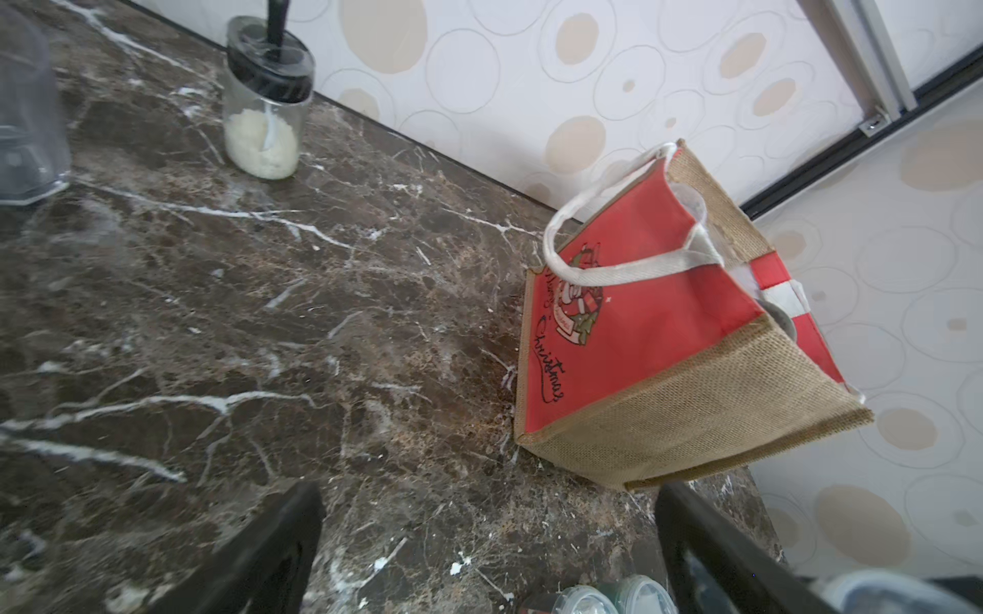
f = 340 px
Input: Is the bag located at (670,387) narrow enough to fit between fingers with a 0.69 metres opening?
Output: Yes
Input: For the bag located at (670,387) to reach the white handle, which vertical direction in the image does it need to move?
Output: Up
